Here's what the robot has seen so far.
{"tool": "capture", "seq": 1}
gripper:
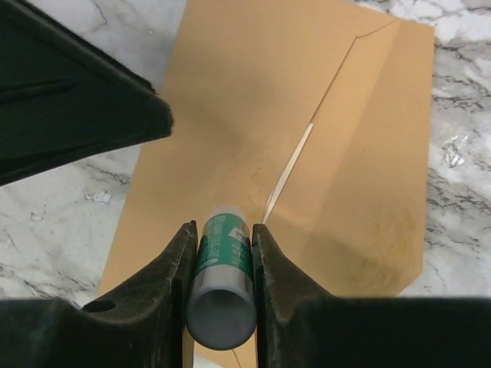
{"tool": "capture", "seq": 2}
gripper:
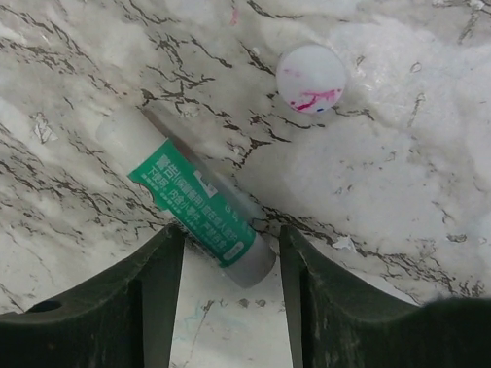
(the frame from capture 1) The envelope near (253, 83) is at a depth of 20.9 centimetres.
